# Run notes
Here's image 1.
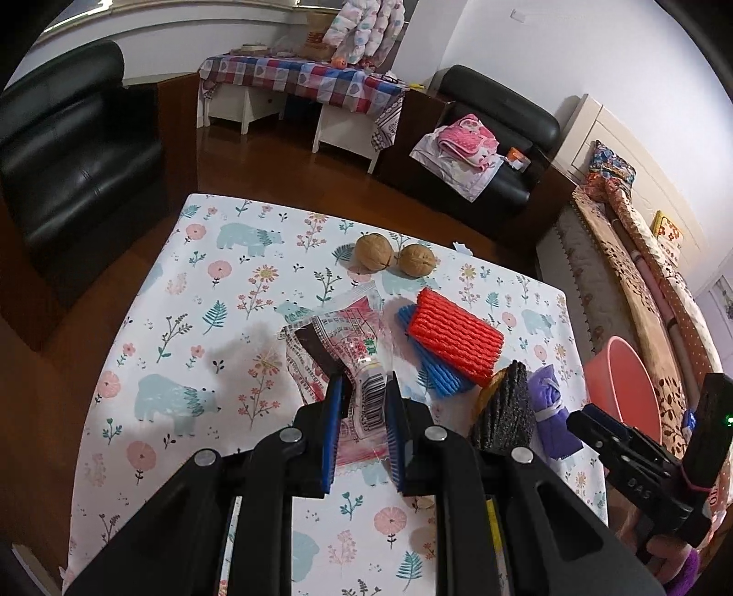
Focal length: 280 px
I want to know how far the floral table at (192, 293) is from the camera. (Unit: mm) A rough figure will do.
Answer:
210
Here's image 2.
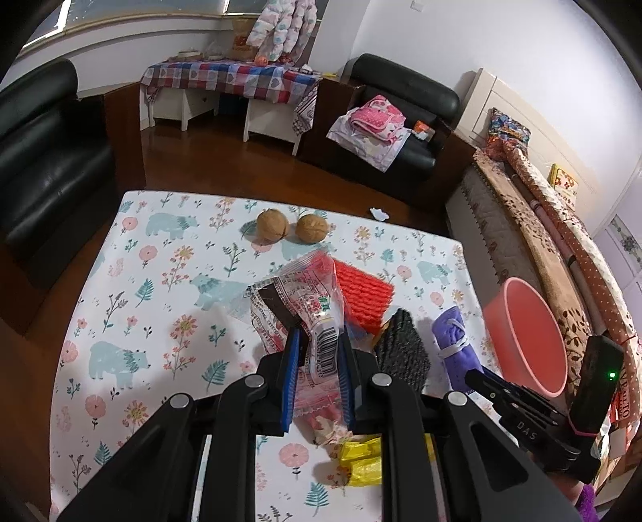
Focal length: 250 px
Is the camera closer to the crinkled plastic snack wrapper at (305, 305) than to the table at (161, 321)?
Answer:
yes
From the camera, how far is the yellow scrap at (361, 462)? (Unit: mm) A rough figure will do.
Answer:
144
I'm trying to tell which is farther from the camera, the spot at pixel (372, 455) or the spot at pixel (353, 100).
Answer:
spot at pixel (353, 100)
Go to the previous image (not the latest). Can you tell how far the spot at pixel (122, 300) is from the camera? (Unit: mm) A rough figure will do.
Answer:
636
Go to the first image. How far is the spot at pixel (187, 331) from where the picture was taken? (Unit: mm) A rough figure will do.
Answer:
190
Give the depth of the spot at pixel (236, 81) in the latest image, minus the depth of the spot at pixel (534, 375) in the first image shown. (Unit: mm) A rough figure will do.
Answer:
830
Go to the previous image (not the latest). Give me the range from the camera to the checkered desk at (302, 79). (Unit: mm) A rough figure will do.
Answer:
1065
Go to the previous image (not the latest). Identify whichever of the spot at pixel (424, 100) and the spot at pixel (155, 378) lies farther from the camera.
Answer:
spot at pixel (424, 100)
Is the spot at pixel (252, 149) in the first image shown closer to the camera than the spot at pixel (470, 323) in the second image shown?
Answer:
no
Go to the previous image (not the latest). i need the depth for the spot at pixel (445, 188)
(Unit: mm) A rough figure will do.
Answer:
1264
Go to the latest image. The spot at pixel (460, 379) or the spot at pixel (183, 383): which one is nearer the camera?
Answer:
spot at pixel (183, 383)
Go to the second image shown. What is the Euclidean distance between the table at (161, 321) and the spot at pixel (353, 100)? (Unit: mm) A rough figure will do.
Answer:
1405
